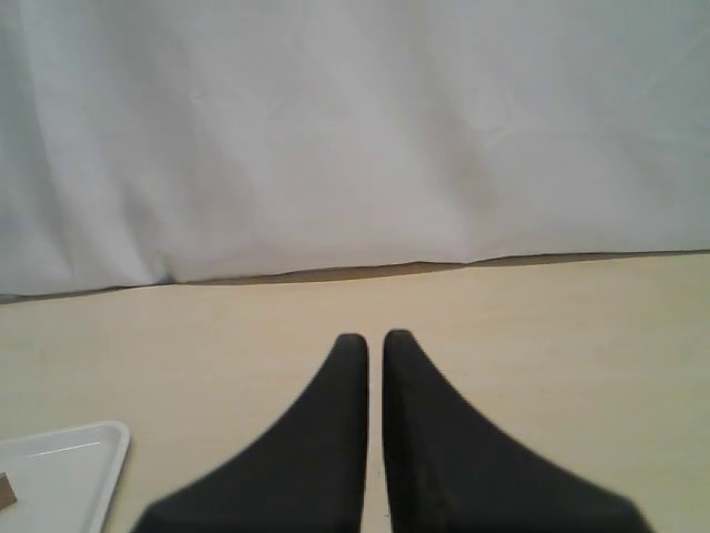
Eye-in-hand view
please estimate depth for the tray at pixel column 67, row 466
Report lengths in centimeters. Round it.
Roughly 43 centimeters.
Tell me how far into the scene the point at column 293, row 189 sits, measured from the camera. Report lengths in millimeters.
Close to 662 millimeters.
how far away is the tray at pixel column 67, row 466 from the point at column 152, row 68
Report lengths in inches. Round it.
Approximately 16 inches.
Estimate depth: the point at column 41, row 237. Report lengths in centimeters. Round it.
I'd say 69 centimeters.
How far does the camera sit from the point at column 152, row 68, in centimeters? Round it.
61 centimeters or so.
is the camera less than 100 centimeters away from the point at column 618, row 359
Yes.
